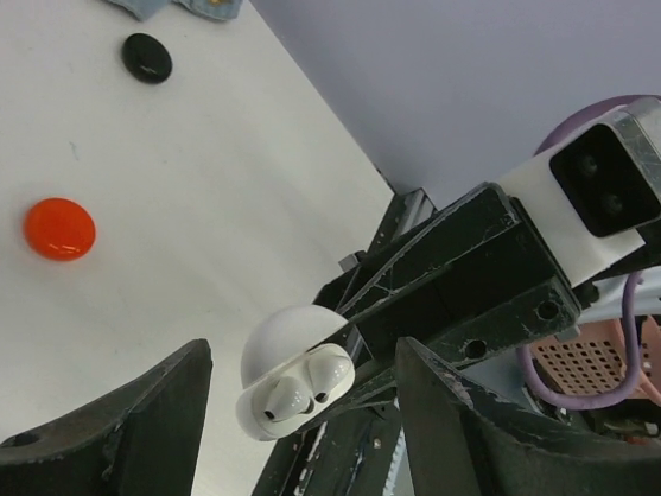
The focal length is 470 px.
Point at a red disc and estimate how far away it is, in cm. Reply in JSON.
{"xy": [58, 228], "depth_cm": 34.0}
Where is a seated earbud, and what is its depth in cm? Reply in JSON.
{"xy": [330, 368], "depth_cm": 16.6}
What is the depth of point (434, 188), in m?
0.77
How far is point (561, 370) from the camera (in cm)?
87.6
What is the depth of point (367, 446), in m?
0.52
